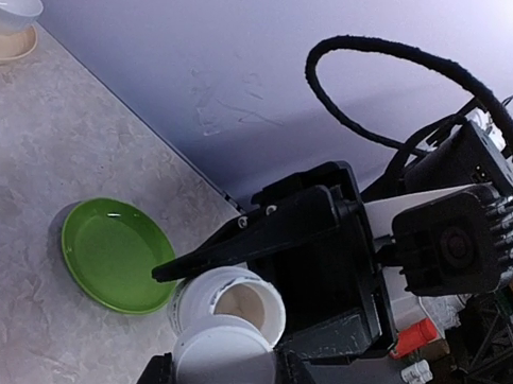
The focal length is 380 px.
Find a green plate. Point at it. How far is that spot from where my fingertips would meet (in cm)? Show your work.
Where the fingertips would meet: at (223, 370), depth ≈ 9.4 cm
Green plate: at (115, 245), depth ≈ 42.7 cm
Forward = object depth - fingertip depth = 42.7 - 9.4 = 33.3 cm
Right of the fingertips ≈ -12.3 cm
Down from the fingertips ≈ 2.0 cm
Distance = √(forward² + right² + down²) = √(33.3² + (-12.3)² + 2.0²) = 35.6 cm
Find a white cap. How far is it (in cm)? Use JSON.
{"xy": [223, 359], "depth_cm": 8.8}
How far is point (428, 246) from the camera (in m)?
0.12
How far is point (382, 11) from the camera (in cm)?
53.3
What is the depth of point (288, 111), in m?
0.66
